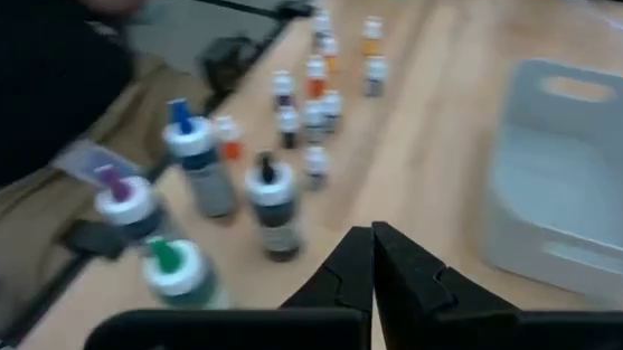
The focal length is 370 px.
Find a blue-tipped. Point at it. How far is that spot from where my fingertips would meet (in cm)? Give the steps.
Where the fingertips would meet: at (371, 235), depth ~ 10.9 cm
Blue-tipped: at (179, 104), depth ~ 24.1 cm
Forward = object depth - fingertip depth = 24.1 - 10.9 = 13.2 cm
Right of the fingertips ~ -11.4 cm
Down from the fingertips ~ -6.4 cm
Straight-line distance = sqrt(forward**2 + right**2 + down**2) = sqrt(13.2**2 + (-11.4)**2 + (-6.4)**2) = 18.6 cm
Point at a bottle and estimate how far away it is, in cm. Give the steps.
Pixel: (189, 135)
Edges: (182, 167), (216, 150)
Size in pixels = sqrt((216 - 182)**2 + (167 - 150)**2) = 38 px
Real size ~ 2.8 cm
Distance from the camera = focal length * real size / size in pixels = 370 * 2.8 / 38 = 27.3 cm
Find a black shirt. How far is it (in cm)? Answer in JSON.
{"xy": [55, 68], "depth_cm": 57.5}
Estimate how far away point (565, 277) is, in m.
0.275
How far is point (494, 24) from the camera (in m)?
0.535
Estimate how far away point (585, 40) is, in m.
0.514
